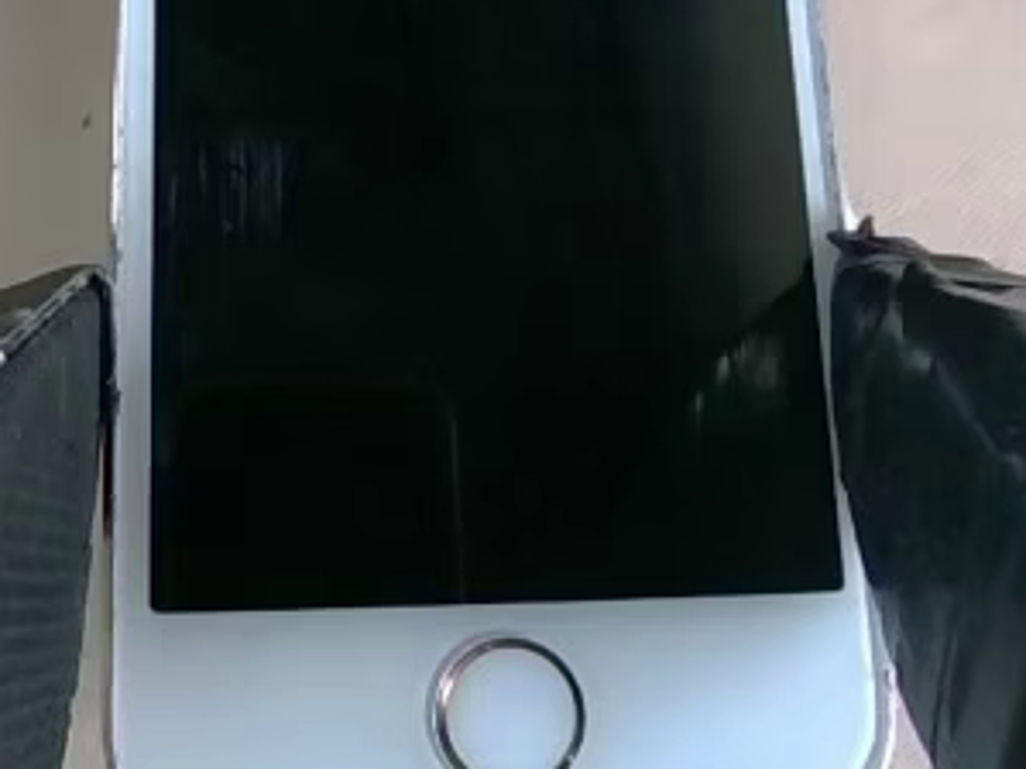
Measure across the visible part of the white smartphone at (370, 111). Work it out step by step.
Physical span ~ 5.5 cm
Opposite edges: (118, 111), (821, 111)
Span in the image = 821 - 118 = 703 px
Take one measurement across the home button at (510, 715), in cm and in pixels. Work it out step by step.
Physical span ~ 1.1 cm
Opposite edges: (430, 715), (585, 715)
Span in the image = 585 - 430 = 155 px
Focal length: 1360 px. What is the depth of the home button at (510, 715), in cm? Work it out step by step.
Depth = focal length * physical span / span in the image = 1360 * 1.1 / 155 = 9.7 cm
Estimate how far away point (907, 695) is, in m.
0.088
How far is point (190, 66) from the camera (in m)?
0.104
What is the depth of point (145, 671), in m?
0.093
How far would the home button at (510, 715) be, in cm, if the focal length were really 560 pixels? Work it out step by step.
Depth = focal length * physical span / span in the image = 560 * 1.1 / 155 = 4.0 cm
